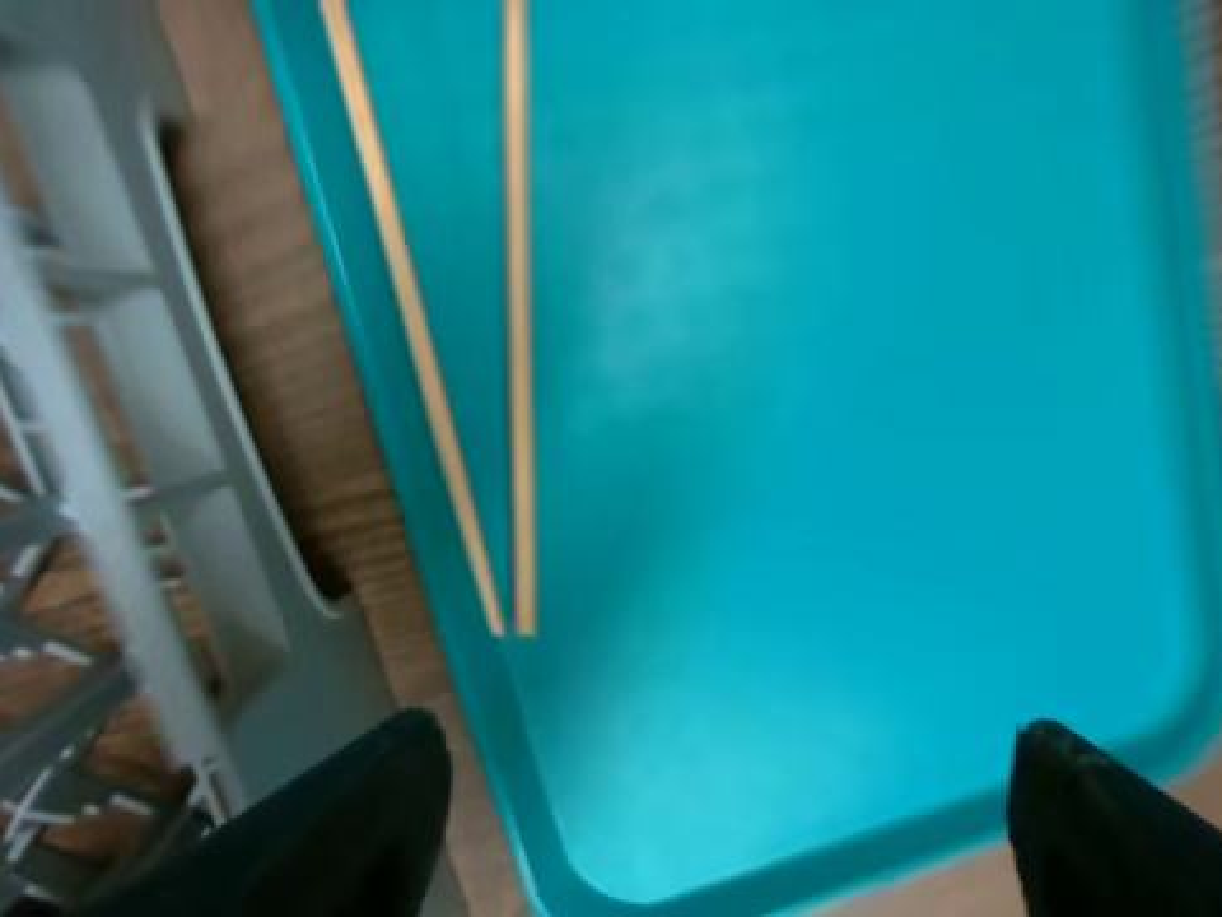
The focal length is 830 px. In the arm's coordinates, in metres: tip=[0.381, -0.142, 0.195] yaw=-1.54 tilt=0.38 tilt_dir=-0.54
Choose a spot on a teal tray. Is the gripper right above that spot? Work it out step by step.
Teal tray: at (897, 533)
Going straight down, the gripper lands at: (609, 479)
Offset right in the image ~ 0.107 m
Offset up in the image ~ -0.024 m
Image right, in the arm's axes = (cos(yaw), sin(yaw)) = (cos(-1.54), sin(-1.54)) = (0.031, -1.000)
Image up, in the arm's axes = (-sin(yaw), cos(yaw)) = (1.000, 0.031)
Move = offset right * image right + offset up * image up = 0.107 * (0.031, -1.000) + (-0.024) * (1.000, 0.031) = (-0.021, -0.108) m
Target = tip + move = (0.381, -0.142) + (-0.021, -0.108) = (0.360, -0.250) m
Length of the move = sqrt((-0.021)**2 + (-0.108)**2) = 0.110 m
Lined up (within 0.02 m)? 0.110 >= 0.02, so no
